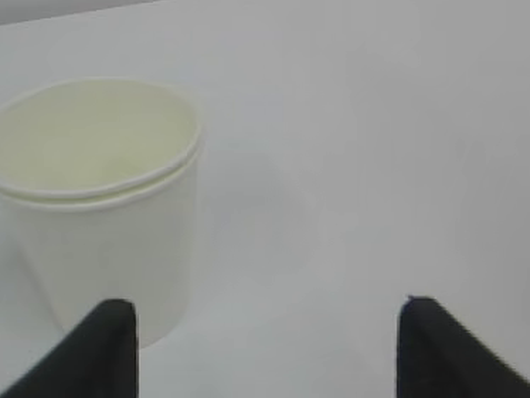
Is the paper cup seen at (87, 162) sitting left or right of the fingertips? left
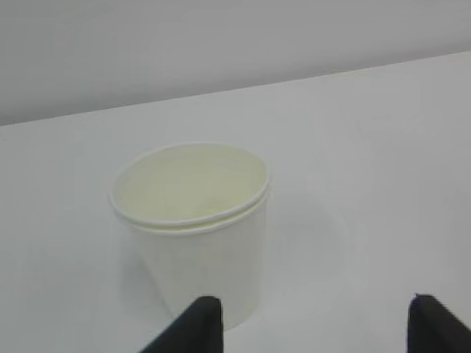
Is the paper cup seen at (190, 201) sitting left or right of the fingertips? left
